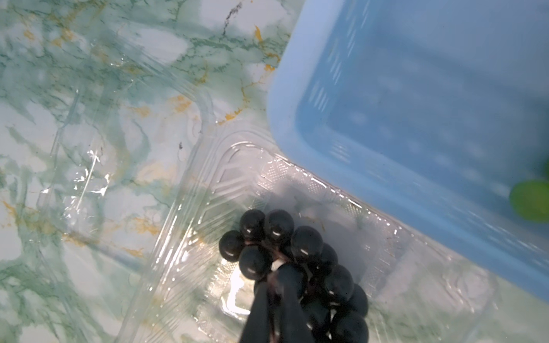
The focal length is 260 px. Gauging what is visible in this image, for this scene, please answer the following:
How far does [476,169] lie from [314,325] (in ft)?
0.391

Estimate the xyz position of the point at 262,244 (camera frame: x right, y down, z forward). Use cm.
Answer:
(-0.7, 3.9, 15.6)

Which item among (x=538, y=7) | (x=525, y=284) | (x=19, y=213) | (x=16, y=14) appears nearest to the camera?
(x=525, y=284)

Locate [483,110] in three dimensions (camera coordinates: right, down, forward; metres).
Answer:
(0.115, -0.032, 0.144)

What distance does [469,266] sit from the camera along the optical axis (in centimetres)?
15.8

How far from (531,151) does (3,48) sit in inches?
14.95

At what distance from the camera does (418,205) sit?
8.3 centimetres

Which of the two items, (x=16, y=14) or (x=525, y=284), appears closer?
(x=525, y=284)

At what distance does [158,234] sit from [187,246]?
2.5 centimetres

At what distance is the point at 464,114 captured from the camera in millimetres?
146

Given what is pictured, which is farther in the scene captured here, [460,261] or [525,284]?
[460,261]

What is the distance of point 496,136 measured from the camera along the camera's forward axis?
0.476 ft

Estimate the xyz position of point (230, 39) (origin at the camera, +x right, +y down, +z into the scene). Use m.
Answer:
(-0.029, -0.082, 0.165)

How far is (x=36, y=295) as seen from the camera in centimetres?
22.8

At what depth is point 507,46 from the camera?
137mm

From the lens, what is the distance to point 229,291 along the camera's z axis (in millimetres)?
190

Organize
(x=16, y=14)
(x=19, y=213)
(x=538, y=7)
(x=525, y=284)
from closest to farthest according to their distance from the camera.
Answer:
(x=525, y=284) < (x=538, y=7) < (x=16, y=14) < (x=19, y=213)

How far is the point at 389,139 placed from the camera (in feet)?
0.511

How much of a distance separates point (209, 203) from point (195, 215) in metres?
0.014

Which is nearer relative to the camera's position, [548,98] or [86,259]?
[548,98]

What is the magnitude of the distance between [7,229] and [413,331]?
32.8cm

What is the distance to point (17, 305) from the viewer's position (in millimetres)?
234

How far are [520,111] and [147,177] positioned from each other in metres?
0.235
